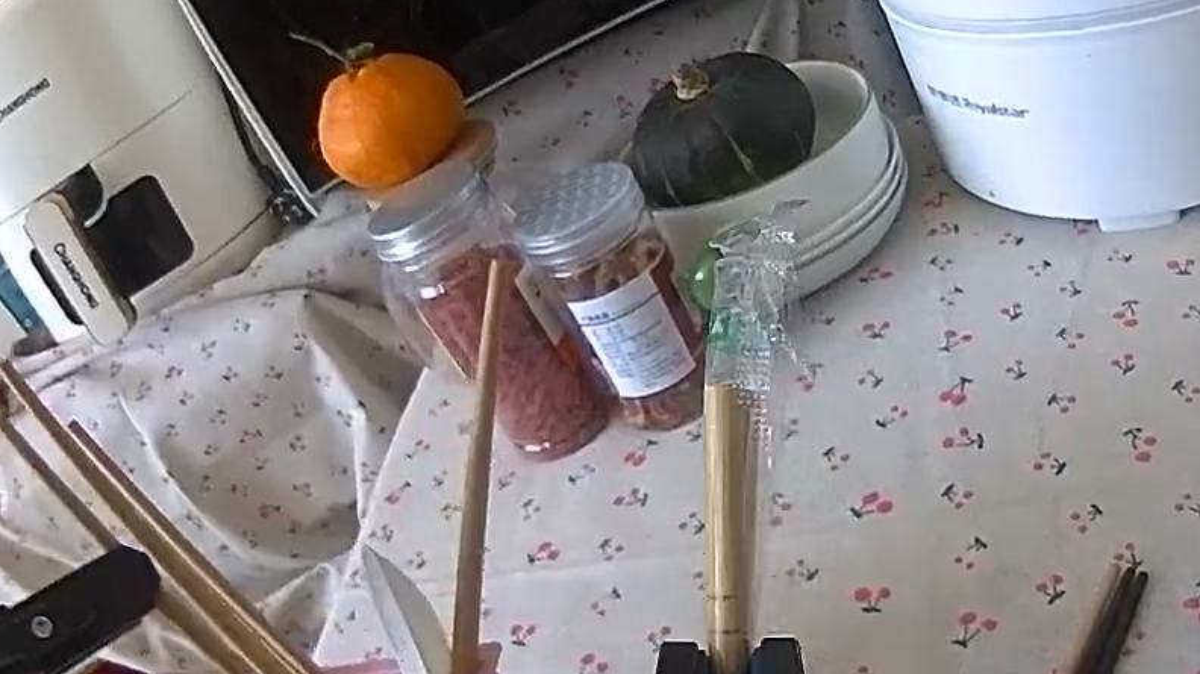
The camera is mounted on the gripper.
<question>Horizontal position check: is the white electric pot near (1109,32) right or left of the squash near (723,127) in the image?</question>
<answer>right</answer>
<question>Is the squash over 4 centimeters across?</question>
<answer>yes</answer>
